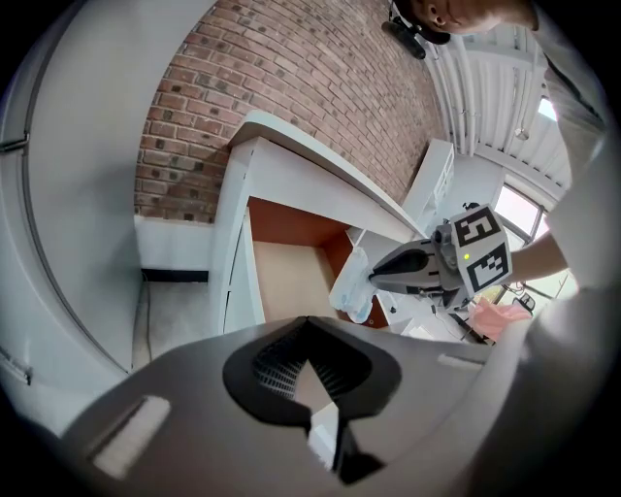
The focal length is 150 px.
How far is it from the desk @ column 320, row 176 over to the drawer @ column 286, row 278? 224mm
How far is it from point column 386, row 164 over to point column 306, row 168? 1320mm
How far is it from point column 253, row 268 over to point column 229, row 133? 652mm
How far is it from point column 407, row 206 over to point column 277, row 162? 1817mm
Who is nearer to the camera, the desk @ column 320, row 176 or the drawer @ column 286, row 278? the desk
